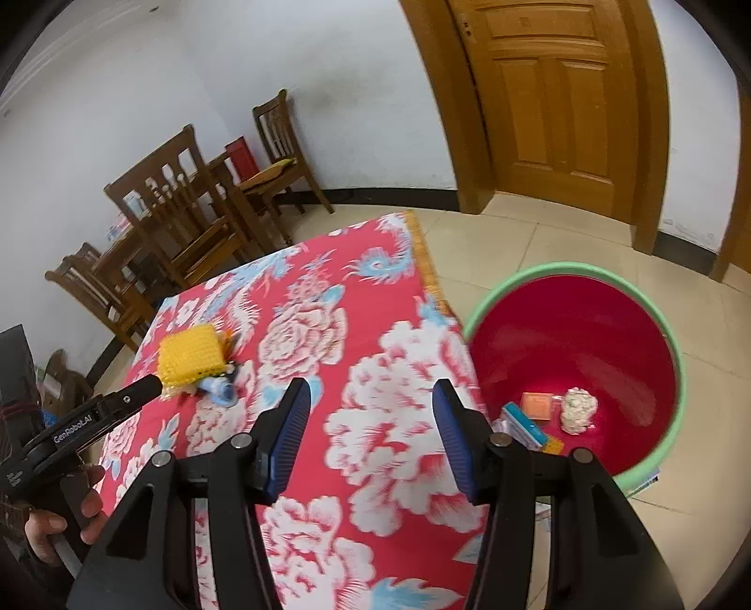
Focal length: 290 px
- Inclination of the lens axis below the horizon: 42 deg
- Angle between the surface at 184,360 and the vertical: 62 deg
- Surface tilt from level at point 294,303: 0 deg
